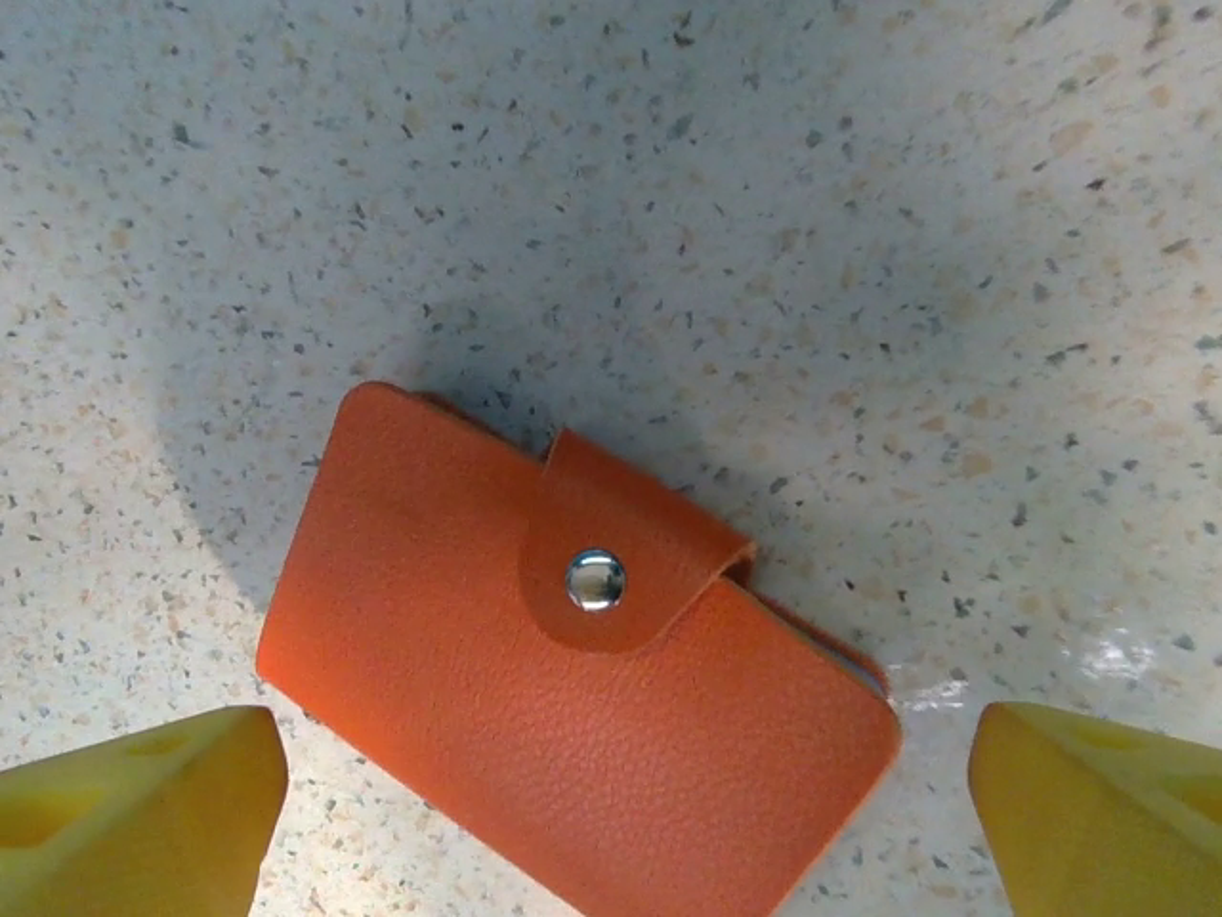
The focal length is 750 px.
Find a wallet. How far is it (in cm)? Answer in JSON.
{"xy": [541, 639], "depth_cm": 12.0}
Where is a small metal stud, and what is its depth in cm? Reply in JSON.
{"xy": [596, 581], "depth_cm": 11.2}
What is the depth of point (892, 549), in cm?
12.0
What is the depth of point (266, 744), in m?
0.091
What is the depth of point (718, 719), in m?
0.115
